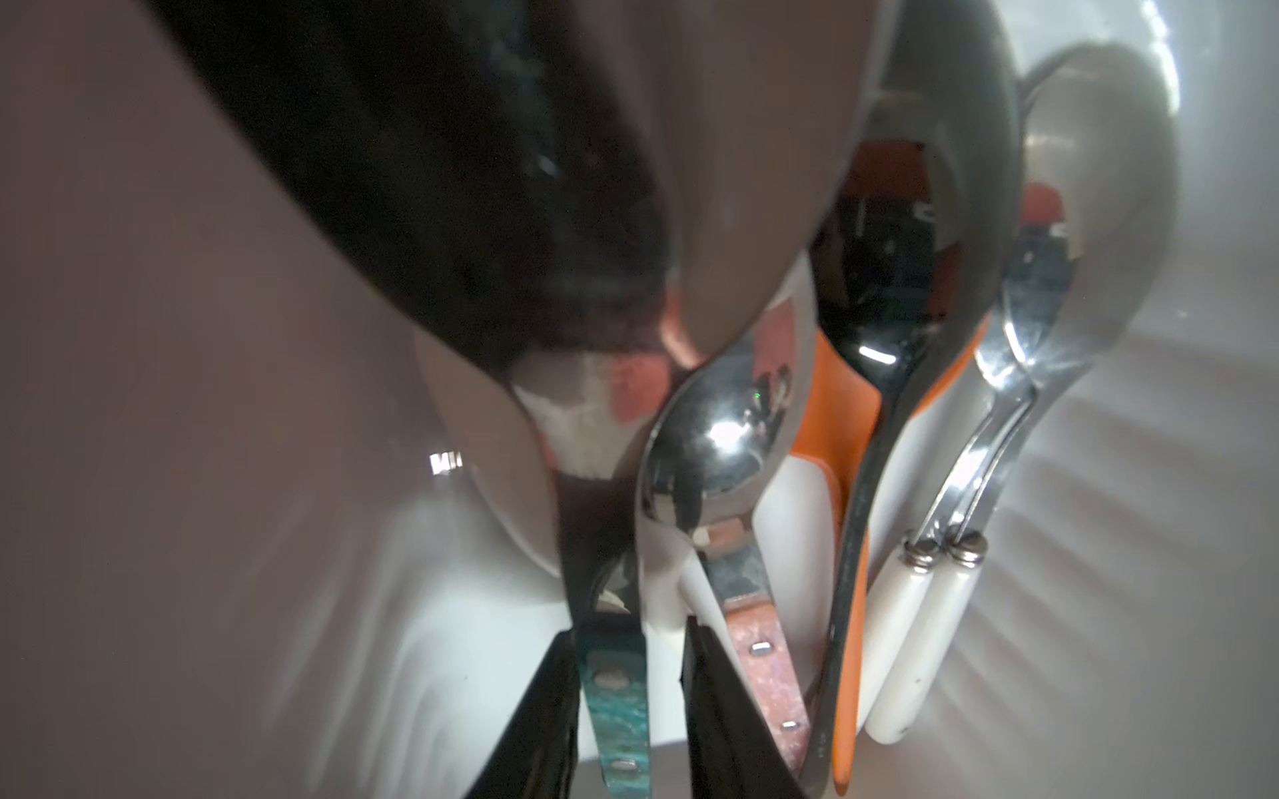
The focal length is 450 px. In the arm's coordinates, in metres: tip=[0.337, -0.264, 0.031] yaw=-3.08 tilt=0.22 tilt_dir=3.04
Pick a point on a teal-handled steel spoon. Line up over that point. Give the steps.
Teal-handled steel spoon: at (613, 698)
Where the gripper would land: (635, 650)
Offset right in the image ≈ -0.006 m
Offset up in the image ≈ -0.003 m
Image right, in the arm's axes = (cos(yaw), sin(yaw)) = (cos(-3.08), sin(-3.08)) = (-0.998, -0.062)
Image up, in the arm's axes = (-sin(yaw), cos(yaw)) = (0.062, -0.998)
Move = offset right × image right + offset up × image up = -0.006 × (-0.998, -0.062) + (-0.003) × (0.062, -0.998) = (0.006, 0.003) m
Target = tip + move = (0.337, -0.264) + (0.006, 0.003) = (0.343, -0.261) m
Length of the move = √(0.006² + 0.003²) = 0.007 m
Lined up to begin with (within 0.02 m)? 0.007 < 0.02, so yes
